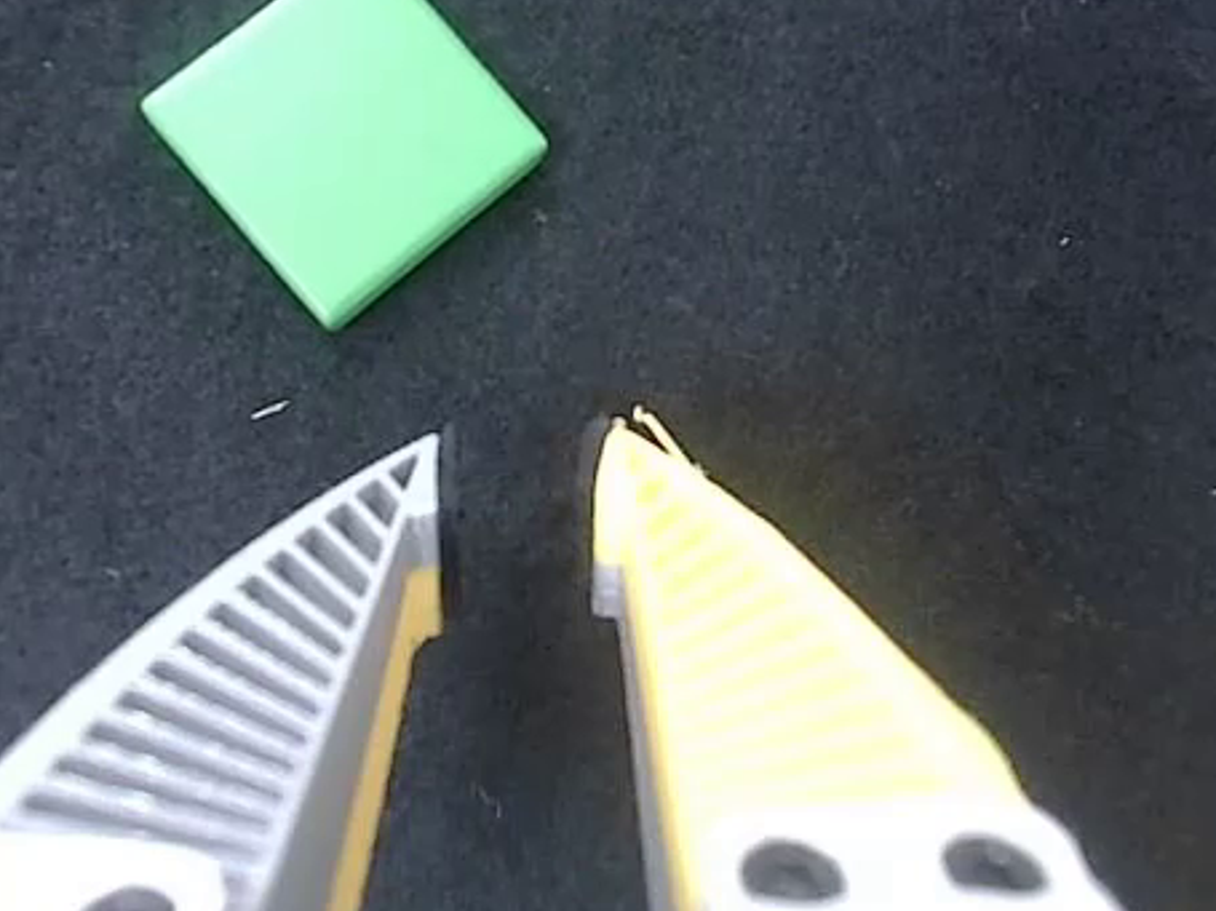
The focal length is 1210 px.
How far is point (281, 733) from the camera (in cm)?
8.7
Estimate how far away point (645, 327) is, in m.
0.148
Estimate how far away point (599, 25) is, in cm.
15.3
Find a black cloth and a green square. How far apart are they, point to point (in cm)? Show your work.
Black cloth: at (1089, 62), depth ≈ 15.8 cm
Green square: at (348, 124), depth ≈ 14.0 cm
Offset in the image plane ≈ 9.4 cm
Depth offset = 15.8 − 14.0 = 1.8 cm
Total distance = √(offset in the image plane² + depth offset²) = √(9.4² + 1.8²) = 9.6 cm
